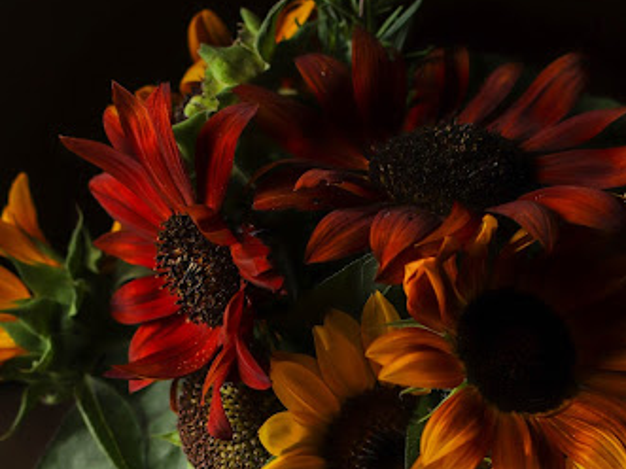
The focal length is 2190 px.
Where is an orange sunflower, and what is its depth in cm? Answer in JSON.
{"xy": [539, 373], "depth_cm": 70.6}
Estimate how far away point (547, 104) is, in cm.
74.3
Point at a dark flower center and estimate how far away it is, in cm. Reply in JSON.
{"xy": [451, 167], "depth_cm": 70.7}
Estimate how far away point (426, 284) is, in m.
0.683
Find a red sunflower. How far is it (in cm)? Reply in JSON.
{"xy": [439, 154], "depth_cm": 71.1}
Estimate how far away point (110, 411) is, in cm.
80.9
